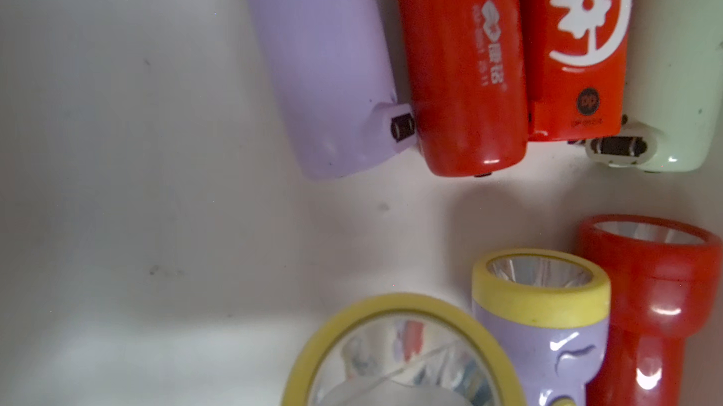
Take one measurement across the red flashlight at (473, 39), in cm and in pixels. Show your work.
True size: about 3.3 cm
Edge pixels: (406, 47), (520, 35)
Apparent size = sqrt((520 - 406)^2 + (47 - 35)^2) = 115 px
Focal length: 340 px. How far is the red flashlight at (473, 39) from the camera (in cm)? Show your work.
Depth = focal length * true size / apparent size = 340 * 3.3 / 115 = 9.8 cm
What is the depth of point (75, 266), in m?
0.113
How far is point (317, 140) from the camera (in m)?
0.095
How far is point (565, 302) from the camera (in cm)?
10.1
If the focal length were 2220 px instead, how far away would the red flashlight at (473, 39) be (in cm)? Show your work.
Depth = focal length * true size / apparent size = 2220 * 3.3 / 115 = 63.7 cm
